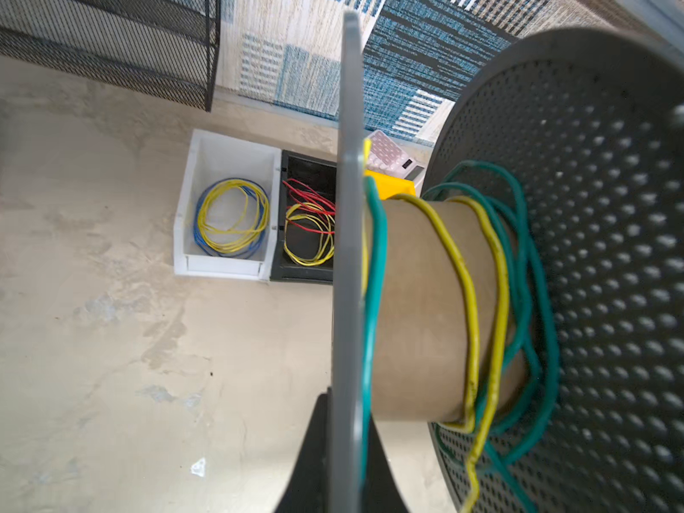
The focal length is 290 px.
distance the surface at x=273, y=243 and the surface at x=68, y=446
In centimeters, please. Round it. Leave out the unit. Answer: 30
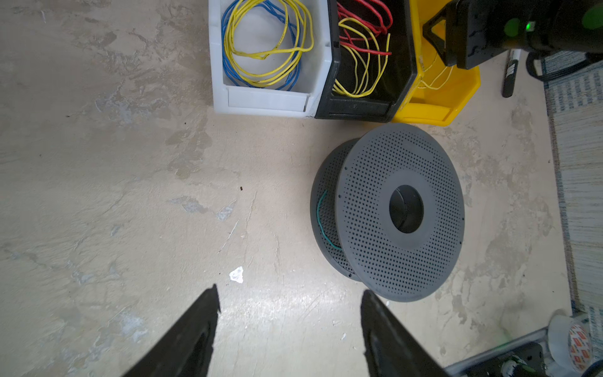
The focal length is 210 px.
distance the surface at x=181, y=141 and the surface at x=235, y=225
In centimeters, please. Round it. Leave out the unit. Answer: 11
